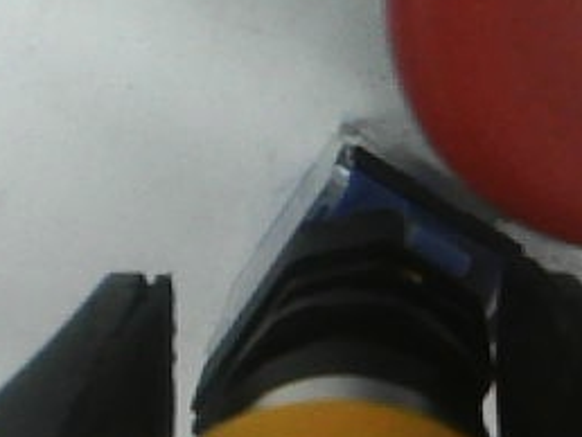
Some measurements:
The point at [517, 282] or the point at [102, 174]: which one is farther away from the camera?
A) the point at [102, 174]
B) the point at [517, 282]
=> A
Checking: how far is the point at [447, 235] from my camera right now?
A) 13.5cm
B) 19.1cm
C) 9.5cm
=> A
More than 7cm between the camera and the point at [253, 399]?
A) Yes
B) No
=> A
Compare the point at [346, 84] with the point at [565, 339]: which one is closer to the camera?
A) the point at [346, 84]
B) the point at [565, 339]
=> B
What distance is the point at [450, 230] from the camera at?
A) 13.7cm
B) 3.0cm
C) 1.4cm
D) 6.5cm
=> A
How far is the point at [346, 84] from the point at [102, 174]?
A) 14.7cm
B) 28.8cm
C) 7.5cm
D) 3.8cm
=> D
